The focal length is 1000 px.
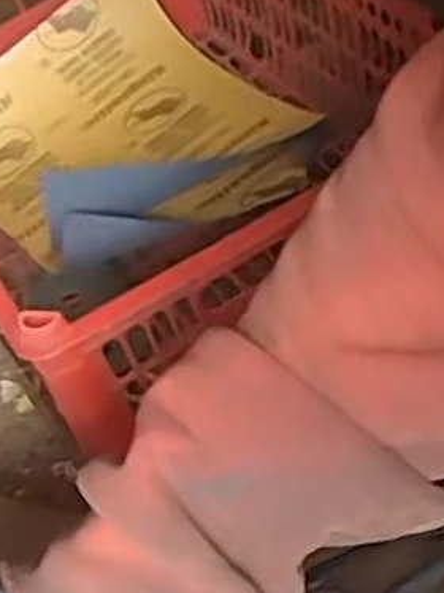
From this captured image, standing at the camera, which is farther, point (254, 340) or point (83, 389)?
point (83, 389)

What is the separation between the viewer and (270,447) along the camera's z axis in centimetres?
32.2

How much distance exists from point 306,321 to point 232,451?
0.161ft

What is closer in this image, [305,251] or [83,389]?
[305,251]

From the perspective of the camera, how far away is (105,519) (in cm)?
32.4

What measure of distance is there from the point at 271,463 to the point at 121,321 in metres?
0.214

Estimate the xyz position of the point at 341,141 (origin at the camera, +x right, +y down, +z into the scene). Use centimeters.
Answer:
(8.9, -11.4, 76.3)

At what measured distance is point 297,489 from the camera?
1.072ft

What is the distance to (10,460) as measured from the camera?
0.634 meters

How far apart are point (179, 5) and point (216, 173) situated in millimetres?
207

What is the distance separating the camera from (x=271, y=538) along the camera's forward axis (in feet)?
1.095

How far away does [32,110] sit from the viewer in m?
0.847

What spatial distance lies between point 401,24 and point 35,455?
35.7cm

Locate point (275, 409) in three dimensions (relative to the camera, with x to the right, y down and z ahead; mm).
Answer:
(17, 37, 323)

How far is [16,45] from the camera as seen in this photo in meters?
0.851

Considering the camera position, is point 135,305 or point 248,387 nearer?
point 248,387

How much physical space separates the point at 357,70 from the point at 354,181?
0.424m

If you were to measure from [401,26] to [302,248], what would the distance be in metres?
0.359

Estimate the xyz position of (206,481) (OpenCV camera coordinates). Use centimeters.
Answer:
(-0.5, 6.0, 32.2)

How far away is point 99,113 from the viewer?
0.859 metres

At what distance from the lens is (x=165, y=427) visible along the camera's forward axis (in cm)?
32.6
